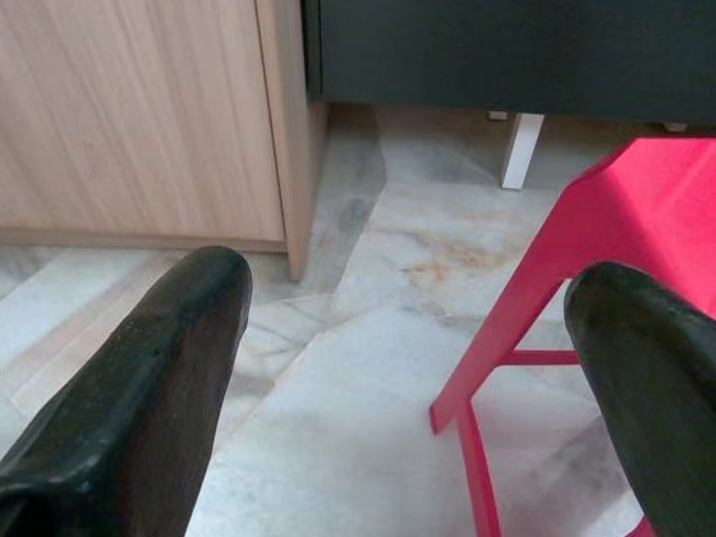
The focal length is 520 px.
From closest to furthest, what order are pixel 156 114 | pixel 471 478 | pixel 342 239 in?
pixel 471 478, pixel 156 114, pixel 342 239

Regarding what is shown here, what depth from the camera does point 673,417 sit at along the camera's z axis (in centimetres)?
7.0

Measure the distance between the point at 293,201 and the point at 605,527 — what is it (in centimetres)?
56.1

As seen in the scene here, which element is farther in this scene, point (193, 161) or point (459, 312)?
point (459, 312)

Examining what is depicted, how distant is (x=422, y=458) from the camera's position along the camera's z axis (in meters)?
0.650

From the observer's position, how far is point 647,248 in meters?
0.268

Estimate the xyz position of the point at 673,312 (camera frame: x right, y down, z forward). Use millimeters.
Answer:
(47, 7, 75)

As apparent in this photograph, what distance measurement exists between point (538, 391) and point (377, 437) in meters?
0.234

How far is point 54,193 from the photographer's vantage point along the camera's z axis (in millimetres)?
713

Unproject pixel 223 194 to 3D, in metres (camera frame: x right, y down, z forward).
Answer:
(-0.181, -0.099, 0.698)

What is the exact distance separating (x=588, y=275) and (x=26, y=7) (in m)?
0.626

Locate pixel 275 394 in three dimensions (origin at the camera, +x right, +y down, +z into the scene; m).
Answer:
(-0.112, 0.170, 0.704)

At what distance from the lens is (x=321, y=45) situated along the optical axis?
0.704 meters

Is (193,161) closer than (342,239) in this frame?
Yes

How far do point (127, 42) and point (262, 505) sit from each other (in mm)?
535

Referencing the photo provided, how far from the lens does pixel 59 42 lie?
54.7cm

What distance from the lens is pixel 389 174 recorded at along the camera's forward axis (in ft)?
3.354

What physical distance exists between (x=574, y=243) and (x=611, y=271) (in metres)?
0.272

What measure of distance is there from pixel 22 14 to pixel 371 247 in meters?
0.558

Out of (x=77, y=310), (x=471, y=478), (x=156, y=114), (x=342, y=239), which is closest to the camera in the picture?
(x=471, y=478)

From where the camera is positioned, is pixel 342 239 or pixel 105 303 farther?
pixel 342 239

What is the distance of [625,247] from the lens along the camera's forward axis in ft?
0.930

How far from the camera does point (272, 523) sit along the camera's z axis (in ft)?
1.958
